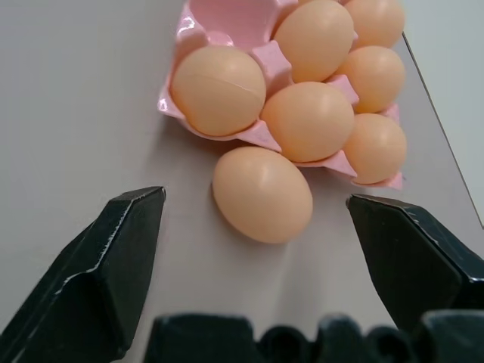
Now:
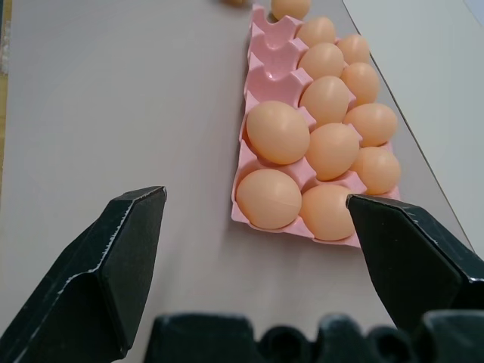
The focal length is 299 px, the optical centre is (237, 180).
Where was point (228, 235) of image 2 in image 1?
[161, 144]
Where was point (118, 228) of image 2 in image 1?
on the gripper
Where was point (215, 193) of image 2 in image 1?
[145, 85]
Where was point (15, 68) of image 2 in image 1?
out of view
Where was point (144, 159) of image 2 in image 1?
[35, 21]
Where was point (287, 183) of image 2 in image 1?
[245, 62]
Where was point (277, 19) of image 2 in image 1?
out of view
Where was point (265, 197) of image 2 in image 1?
[209, 77]
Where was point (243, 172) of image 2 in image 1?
[184, 48]
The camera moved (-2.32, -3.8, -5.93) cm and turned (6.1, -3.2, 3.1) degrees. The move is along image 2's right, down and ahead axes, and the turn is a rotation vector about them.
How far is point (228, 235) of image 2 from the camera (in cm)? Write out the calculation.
Match in image 1: (161, 144)
Lens distortion: small
Without the rotation = (161, 144) rotated by (-6.1, 3.2, -3.1) degrees = (178, 180)
Disparity in y = 180 − 235 = -55 px
Pixels from centre = 180 − 180 = 0 px
Depth = (focal length × move down − pixels from centre × move ahead) ÷ disparity = (299 × (-3.8) − 0 × (-5.93)) ÷ (-55) = (-1136.2 − 0) ÷ (-55) = -1136.2 ÷ (-55) = 20.7 cm
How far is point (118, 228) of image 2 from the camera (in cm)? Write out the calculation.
Match in image 1: it moves with the camera, so can't triangulate
Depth by eye ≈ 6.5 cm
